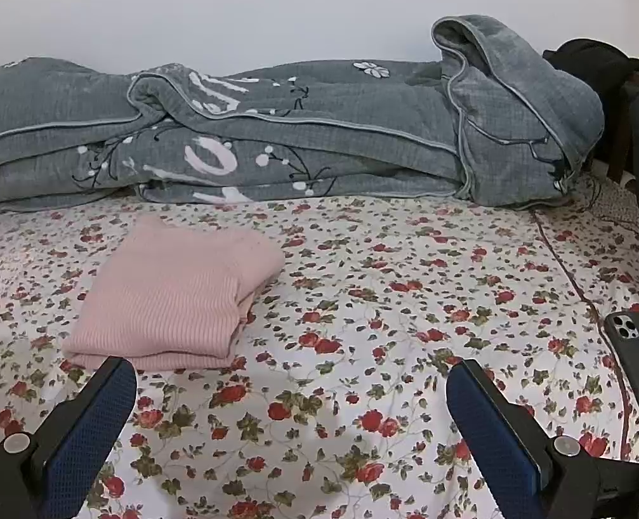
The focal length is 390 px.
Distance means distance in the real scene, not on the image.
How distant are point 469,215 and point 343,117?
278mm

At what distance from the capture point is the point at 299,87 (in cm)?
75.5

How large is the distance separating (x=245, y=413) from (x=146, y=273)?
0.635 ft

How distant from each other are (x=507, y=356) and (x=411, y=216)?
0.336 meters

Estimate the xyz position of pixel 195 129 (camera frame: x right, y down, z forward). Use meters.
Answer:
(-0.225, -0.240, 0.667)

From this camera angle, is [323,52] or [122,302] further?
[323,52]

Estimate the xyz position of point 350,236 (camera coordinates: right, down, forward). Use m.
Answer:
(0.046, -0.033, 0.574)

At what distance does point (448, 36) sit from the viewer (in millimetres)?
665

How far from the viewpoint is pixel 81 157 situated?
2.078ft

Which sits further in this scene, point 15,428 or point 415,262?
point 415,262

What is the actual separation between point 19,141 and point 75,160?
0.136 m

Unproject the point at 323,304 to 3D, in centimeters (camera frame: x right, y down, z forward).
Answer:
(0.4, 5.0, 42.9)

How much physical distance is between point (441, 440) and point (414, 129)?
53.0cm

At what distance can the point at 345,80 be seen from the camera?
2.655 feet

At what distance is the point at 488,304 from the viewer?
424 millimetres

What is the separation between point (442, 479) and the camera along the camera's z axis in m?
0.265

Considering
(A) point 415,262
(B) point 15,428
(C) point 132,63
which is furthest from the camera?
(C) point 132,63

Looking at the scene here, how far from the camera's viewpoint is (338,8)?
2.674 feet

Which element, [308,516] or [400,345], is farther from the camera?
[400,345]

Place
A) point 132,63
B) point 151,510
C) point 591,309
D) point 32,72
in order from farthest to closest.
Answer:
1. point 132,63
2. point 32,72
3. point 591,309
4. point 151,510

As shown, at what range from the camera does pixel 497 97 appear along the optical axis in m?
0.617

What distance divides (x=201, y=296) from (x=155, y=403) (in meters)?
0.111

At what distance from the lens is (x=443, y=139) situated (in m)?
0.656
